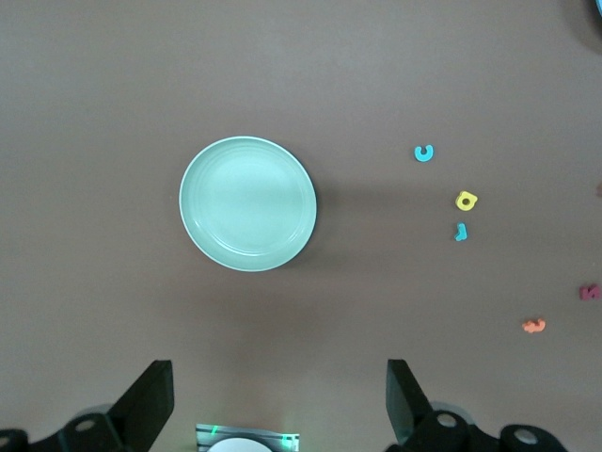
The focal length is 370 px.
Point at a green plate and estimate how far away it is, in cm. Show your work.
Position in the image: (247, 195)
Edges: (180, 203), (315, 203)
Apparent size = 315 - 180 = 135 px
Real size ≈ 19.5 cm
Depth = focal length * real size / apparent size = 370 * 19.5 / 135 = 53.4 cm
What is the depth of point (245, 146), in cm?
50.8
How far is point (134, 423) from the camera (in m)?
0.116
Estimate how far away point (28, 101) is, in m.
0.517
